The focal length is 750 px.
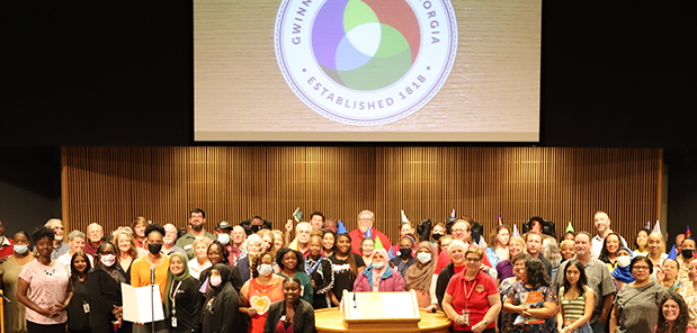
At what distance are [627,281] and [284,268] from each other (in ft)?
10.5

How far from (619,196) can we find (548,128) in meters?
2.45

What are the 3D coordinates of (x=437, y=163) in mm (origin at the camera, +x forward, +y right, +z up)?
(13051, 1541, 48)

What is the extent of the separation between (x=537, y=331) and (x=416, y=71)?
572 centimetres

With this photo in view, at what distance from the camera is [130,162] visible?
1283 centimetres

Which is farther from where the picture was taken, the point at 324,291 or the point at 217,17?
the point at 217,17

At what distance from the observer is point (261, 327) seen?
255 inches

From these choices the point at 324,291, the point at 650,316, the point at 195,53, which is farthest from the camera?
the point at 195,53

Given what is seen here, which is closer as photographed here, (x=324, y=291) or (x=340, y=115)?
(x=324, y=291)

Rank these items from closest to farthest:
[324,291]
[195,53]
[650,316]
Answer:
[650,316], [324,291], [195,53]

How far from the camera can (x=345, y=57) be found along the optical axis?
11232 mm

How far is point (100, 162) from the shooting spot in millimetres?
12735

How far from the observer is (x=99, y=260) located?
7.21 m

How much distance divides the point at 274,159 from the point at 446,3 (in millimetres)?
4006

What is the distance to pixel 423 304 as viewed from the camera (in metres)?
7.05

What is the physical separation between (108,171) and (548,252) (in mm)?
7827

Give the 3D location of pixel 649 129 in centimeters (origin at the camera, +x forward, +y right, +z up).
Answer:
(1124, 450, 55)

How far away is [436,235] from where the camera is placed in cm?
934

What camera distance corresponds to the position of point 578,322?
20.7ft

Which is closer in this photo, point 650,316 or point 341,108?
point 650,316

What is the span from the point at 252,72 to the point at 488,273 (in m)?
5.85

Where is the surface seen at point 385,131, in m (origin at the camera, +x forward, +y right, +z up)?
(11.20, 0.55, 0.53)

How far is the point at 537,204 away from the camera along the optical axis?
13019 millimetres
